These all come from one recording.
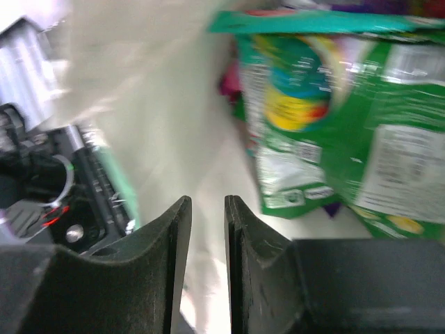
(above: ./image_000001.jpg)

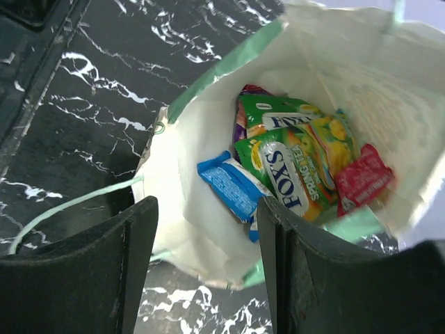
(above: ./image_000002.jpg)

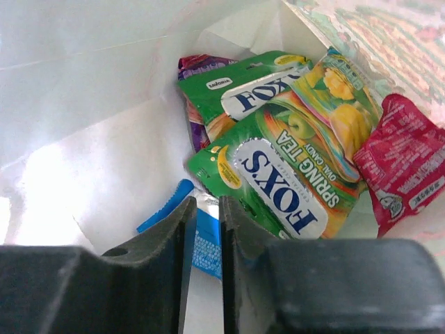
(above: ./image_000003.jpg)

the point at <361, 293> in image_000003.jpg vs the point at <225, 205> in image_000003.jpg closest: The point at <361, 293> in image_000003.jpg.
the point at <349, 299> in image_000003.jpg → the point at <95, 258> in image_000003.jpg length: 3.4cm.
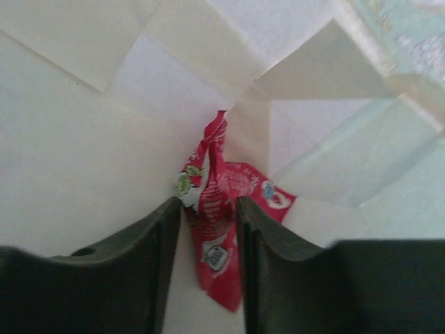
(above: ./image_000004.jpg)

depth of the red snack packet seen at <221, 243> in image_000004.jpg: 15.3cm.
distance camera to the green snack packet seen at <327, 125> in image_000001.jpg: 15.2cm.
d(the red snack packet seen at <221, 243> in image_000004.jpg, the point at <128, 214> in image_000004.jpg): 5.3cm.
